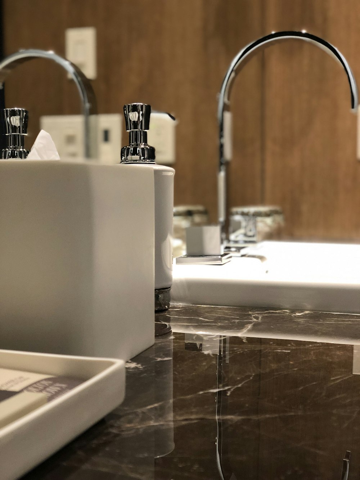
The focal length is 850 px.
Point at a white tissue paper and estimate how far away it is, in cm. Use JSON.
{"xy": [43, 148], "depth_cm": 64.1}
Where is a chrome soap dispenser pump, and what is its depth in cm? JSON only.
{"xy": [161, 197], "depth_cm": 67.5}
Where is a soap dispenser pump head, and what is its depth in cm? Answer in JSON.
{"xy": [138, 135], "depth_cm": 68.9}
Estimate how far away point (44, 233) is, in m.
0.566
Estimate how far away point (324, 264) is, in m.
0.974
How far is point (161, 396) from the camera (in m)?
0.559
